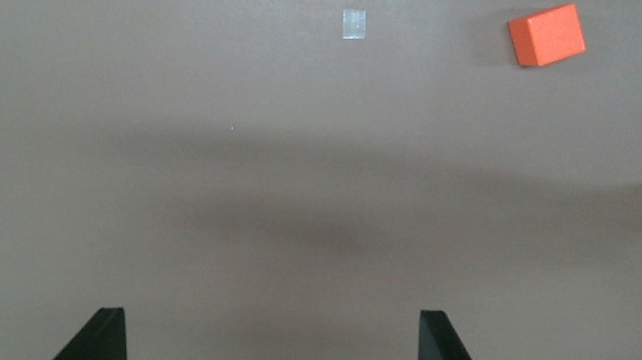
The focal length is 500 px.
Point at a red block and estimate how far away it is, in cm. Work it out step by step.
Position in the image: (548, 36)
Edges: (540, 12), (554, 61)
Apparent size = sqrt((554 - 540)**2 + (61 - 12)**2) = 51 px
Physical size ~ 5.0 cm
Depth = focal length * physical size / apparent size = 500 * 5.0 / 51 = 49.0 cm
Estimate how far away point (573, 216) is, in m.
0.56
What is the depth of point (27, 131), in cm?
54.1
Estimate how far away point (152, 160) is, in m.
0.55
